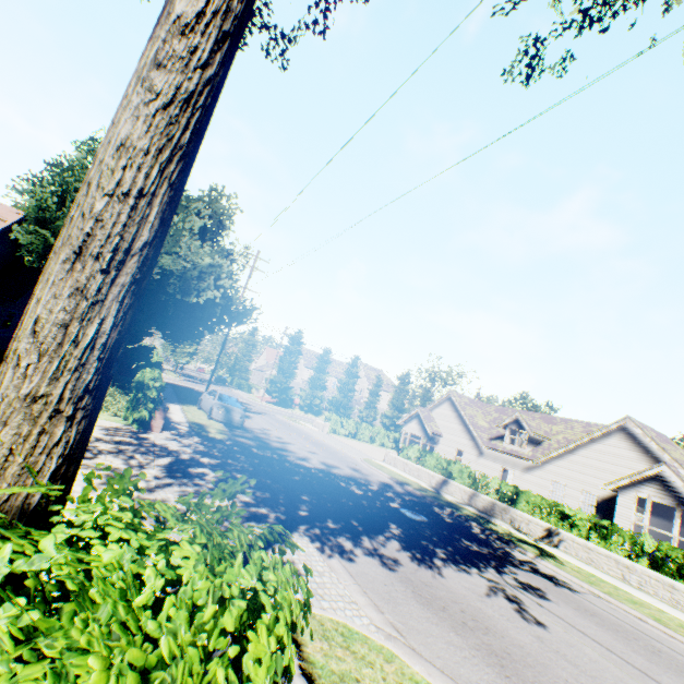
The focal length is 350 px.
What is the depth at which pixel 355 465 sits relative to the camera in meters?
20.4

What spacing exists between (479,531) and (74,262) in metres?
15.8

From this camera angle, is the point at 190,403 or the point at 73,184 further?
the point at 190,403

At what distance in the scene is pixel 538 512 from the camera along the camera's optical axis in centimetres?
1641

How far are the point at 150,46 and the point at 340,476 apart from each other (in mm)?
15880

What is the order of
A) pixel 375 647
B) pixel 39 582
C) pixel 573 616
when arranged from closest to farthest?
1. pixel 39 582
2. pixel 375 647
3. pixel 573 616

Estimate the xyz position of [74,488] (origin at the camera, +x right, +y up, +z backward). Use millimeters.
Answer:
(-5185, -2844, -6721)

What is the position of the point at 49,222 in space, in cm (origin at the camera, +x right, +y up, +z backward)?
(-1471, 600, -1742)

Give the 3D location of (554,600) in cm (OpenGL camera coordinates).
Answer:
(537, -655, -887)

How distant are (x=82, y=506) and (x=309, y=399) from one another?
52178mm

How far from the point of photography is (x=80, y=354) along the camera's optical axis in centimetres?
204

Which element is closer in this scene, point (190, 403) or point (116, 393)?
point (116, 393)

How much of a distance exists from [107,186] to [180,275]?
62.0 feet

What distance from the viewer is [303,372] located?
2876 inches

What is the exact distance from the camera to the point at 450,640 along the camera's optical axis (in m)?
5.58

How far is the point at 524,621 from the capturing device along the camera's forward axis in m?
7.12

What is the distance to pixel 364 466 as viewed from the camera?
2123cm

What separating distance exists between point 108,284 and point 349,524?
30.9ft

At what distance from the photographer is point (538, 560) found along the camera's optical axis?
39.6 ft

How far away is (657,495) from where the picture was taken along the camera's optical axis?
1938 centimetres

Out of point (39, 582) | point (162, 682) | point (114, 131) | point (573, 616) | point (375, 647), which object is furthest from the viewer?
point (573, 616)

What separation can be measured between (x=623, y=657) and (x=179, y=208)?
2517 cm

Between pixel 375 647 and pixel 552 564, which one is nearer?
pixel 375 647
